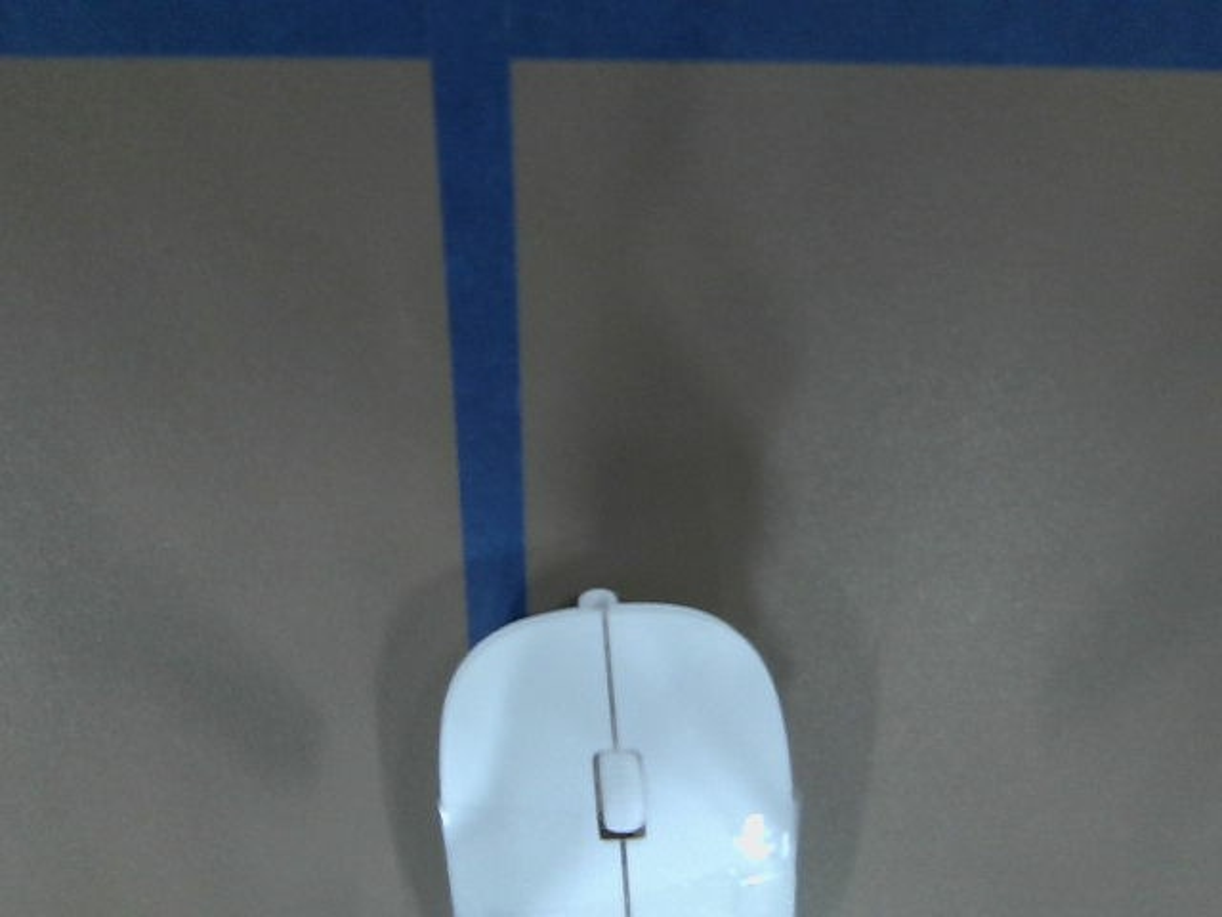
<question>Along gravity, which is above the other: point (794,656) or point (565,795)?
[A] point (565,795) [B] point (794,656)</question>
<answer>A</answer>
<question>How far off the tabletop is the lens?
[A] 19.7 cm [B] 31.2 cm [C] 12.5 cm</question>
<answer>C</answer>
